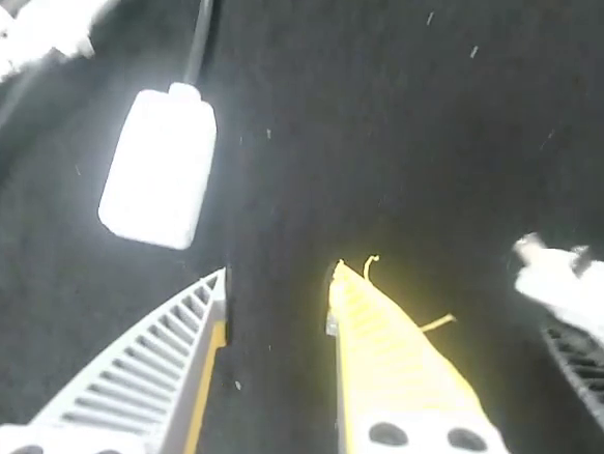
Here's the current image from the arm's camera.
Q: Is the gap between the camera and the spot at <90, 9> smaller than 80 mm?
A: nope
Q: Estimate the camera's range to the spot at <318, 423>.
A: About 164 mm.
Q: So how far away from us is the spot at <173, 445> in this picture?
A: Depth: 80 mm.
Q: Give me the range from the camera to the spot at <353, 35>.
A: Its depth is about 191 mm.
Q: Can you tell if the spot at <422, 367> is closer to the camera than the spot at <489, 267>?
A: yep
Q: does the camera sit more than 100 mm from the spot at <418, 31>
A: yep
